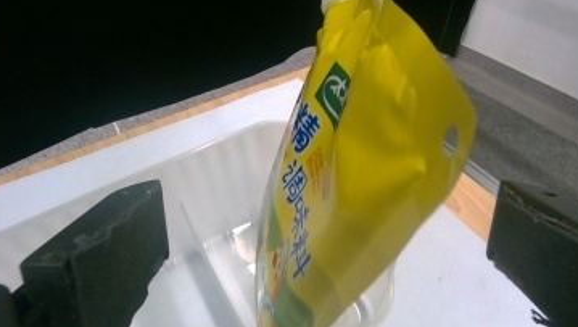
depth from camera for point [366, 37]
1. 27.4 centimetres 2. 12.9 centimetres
2
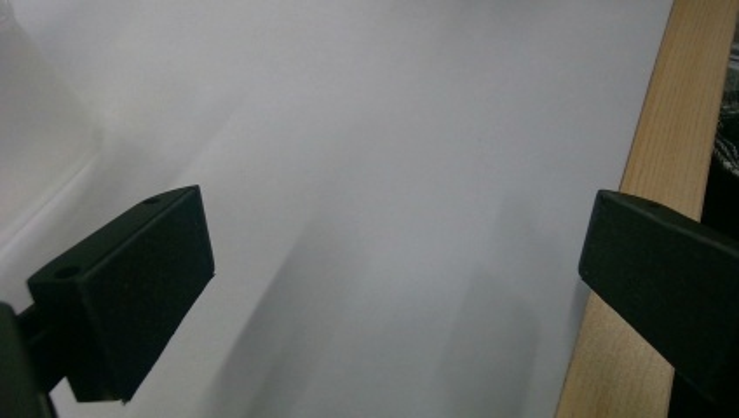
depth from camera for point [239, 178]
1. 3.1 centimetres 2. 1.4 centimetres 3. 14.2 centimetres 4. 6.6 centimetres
3
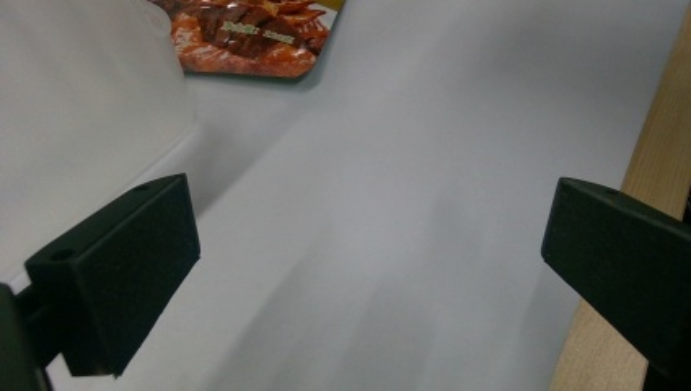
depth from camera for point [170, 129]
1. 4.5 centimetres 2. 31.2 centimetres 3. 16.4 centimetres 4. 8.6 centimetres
3
